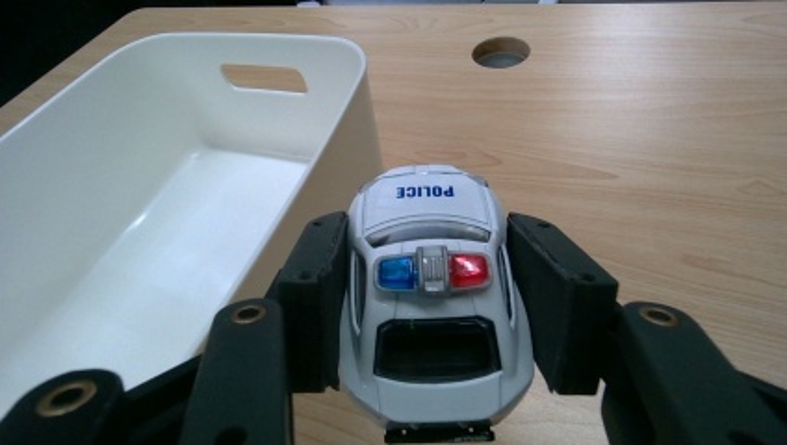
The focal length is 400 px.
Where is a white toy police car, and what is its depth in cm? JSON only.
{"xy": [435, 360], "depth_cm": 7.9}
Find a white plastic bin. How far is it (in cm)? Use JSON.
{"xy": [173, 169], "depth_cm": 32.7}
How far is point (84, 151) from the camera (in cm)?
26.9
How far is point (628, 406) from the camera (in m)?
0.066
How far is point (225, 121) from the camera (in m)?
0.322
